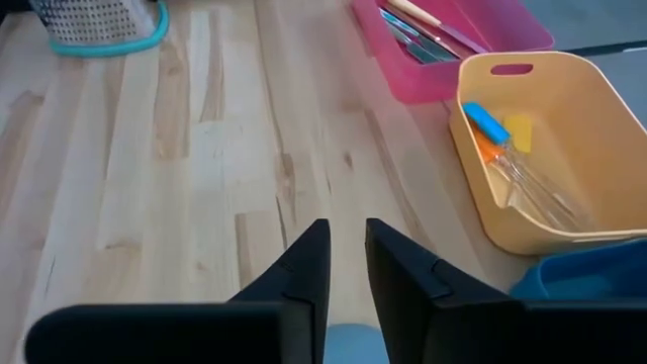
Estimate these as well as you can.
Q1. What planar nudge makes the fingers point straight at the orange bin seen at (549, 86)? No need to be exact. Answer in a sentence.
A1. To center the orange bin seen at (549, 86) on the tool axis, the gripper moves 24 centimetres right and 3 centimetres up.

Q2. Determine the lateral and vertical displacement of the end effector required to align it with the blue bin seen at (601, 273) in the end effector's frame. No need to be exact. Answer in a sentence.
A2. In the wrist camera view, aligning the jaws with the blue bin seen at (601, 273) takes a move of 24 centimetres right and 12 centimetres down.

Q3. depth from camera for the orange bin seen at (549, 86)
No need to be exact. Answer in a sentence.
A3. The camera's distance to the orange bin seen at (549, 86) comes out to 37 centimetres.

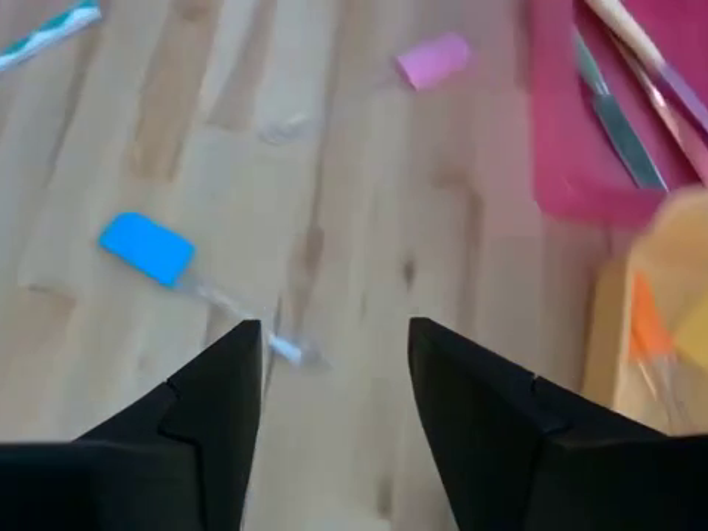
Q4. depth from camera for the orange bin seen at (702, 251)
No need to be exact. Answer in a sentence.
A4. The camera's distance to the orange bin seen at (702, 251) comes out to 31 centimetres.

